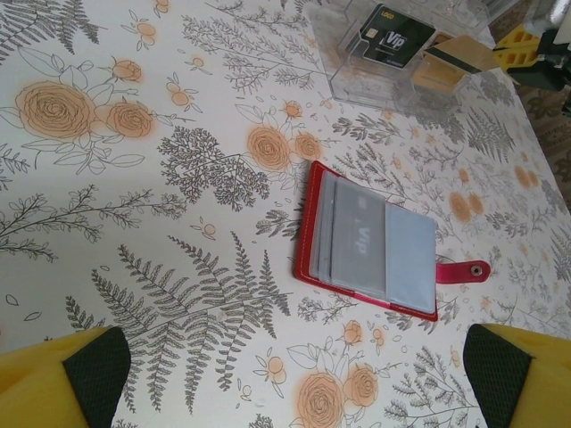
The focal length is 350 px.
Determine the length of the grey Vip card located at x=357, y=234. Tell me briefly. 94 millimeters.
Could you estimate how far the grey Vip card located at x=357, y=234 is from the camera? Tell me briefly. 292 millimeters or so.
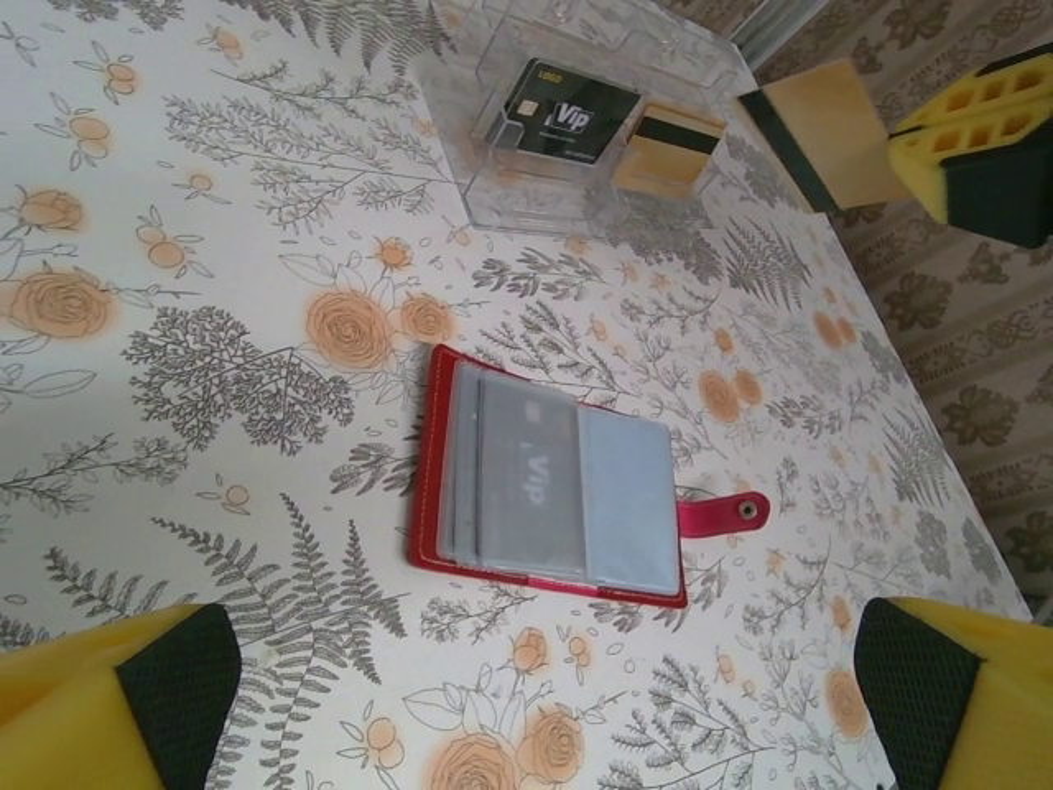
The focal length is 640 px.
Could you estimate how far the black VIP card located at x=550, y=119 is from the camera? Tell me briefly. 368 millimeters or so.
